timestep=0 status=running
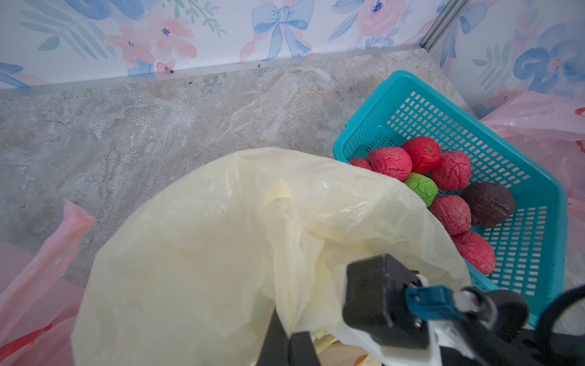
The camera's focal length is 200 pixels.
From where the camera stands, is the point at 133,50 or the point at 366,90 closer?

the point at 133,50

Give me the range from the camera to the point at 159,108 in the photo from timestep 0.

about 38.3 cm

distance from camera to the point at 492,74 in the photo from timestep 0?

about 54.4 cm

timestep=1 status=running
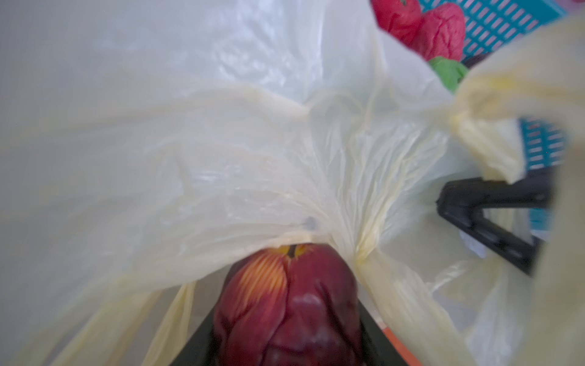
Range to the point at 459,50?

about 22.8 cm

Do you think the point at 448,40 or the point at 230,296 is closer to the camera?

the point at 230,296

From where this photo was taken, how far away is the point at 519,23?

about 24.0 cm

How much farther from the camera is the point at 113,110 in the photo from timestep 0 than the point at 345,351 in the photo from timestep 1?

30.0 cm

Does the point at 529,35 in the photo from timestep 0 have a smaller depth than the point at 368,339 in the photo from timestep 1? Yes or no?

no

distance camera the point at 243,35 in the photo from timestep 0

about 43.8 cm

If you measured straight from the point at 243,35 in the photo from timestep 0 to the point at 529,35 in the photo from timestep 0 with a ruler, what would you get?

about 65.1 cm

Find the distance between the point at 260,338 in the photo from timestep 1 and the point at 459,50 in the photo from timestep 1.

about 31.8 cm

